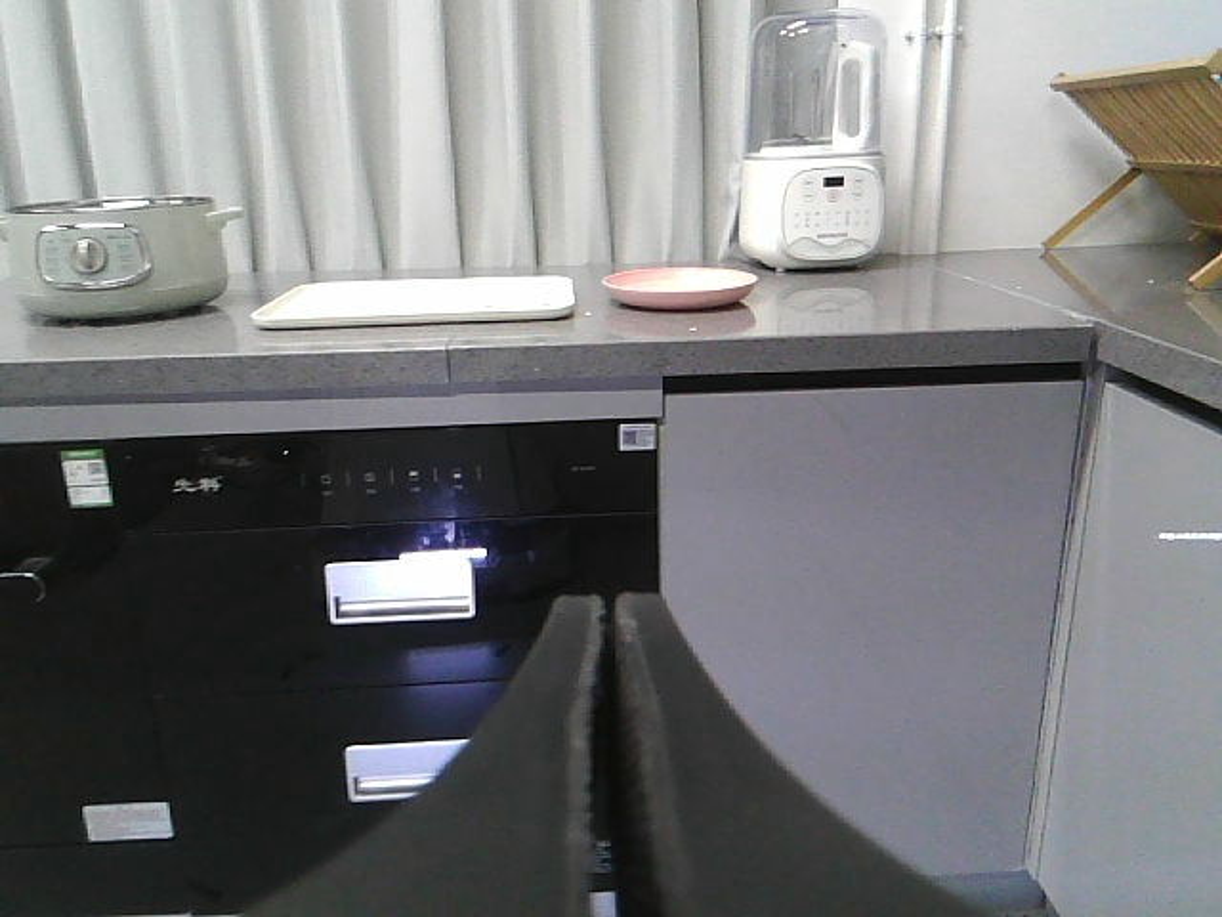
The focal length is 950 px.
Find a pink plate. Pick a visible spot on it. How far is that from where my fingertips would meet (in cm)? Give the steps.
Where the fingertips would meet: pixel (612, 664), depth ≈ 12.0 cm
Pink plate: pixel (680, 295), depth ≈ 111.3 cm
Ahead = object depth - fingertip depth = 111.3 - 12.0 = 99.3 cm
Right of the fingertips ≈ 8.1 cm
Down from the fingertips ≈ -18.7 cm
Straight-line distance = √(ahead² + right² + down²) = √(99.3² + 8.1² + (-18.7)²) = 101.4 cm
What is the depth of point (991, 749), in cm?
117.6
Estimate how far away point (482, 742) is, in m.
0.080
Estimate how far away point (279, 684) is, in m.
1.103
